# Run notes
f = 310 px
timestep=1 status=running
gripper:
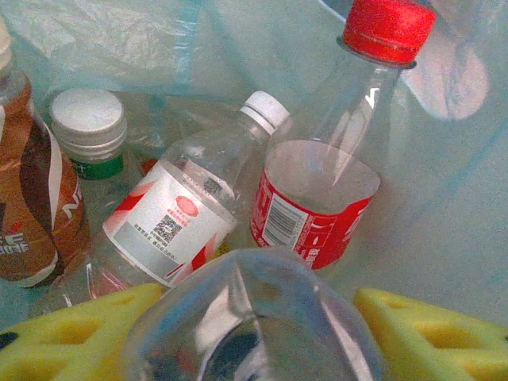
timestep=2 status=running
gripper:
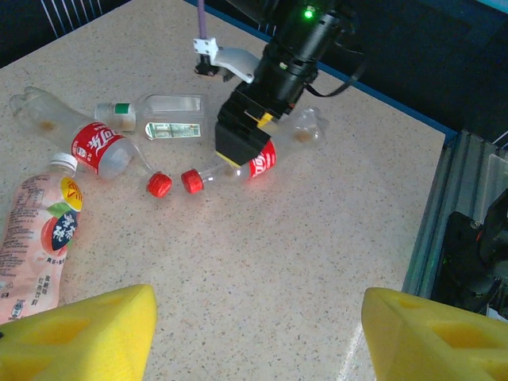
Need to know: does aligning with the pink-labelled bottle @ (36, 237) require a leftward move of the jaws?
Yes
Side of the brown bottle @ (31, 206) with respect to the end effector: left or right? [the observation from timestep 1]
Left
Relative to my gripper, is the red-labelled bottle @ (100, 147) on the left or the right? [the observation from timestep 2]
Left
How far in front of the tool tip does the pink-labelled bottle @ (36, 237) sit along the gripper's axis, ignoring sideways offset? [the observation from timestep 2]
186 millimetres
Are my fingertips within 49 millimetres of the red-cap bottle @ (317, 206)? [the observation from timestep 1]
No
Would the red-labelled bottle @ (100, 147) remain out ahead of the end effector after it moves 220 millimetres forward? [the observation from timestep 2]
Yes
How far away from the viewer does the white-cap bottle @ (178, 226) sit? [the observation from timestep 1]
164 millimetres
